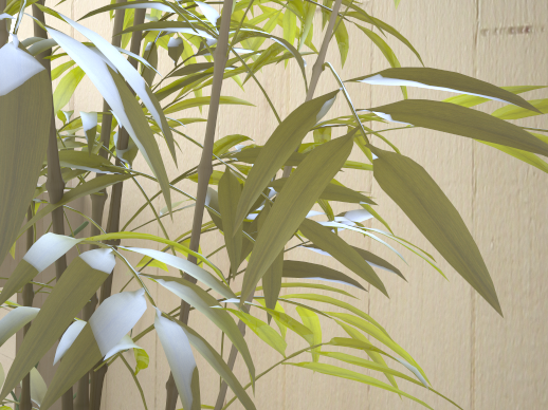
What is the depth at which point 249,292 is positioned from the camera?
0.47m

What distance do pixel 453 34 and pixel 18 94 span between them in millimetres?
841

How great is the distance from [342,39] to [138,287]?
98cm

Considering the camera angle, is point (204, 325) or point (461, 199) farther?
point (204, 325)

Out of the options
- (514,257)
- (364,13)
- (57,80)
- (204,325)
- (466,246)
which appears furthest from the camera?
(57,80)

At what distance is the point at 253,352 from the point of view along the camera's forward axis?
1.49 m

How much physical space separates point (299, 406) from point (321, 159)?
3.15 ft

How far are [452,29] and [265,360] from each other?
0.61 metres

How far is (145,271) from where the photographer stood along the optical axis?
174cm

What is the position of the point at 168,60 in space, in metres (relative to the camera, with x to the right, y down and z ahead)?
(-0.19, -0.26, 1.65)

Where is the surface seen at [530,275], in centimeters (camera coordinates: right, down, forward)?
(29, 8, 106)

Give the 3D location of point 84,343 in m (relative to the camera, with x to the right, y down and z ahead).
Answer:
(-0.09, 0.07, 0.48)

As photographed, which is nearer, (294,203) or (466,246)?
(466,246)

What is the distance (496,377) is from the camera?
1.11 meters

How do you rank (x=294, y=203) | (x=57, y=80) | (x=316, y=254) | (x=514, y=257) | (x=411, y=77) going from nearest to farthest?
(x=294, y=203) < (x=411, y=77) < (x=514, y=257) < (x=316, y=254) < (x=57, y=80)

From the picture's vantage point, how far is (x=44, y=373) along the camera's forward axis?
1912mm

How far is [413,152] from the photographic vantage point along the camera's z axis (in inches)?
46.9

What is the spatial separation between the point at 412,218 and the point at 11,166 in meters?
0.20

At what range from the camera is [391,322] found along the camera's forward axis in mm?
1240

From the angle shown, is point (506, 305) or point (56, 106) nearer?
point (56, 106)

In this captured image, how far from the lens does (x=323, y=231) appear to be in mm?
651

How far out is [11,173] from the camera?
347mm

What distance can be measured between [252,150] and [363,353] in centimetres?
66
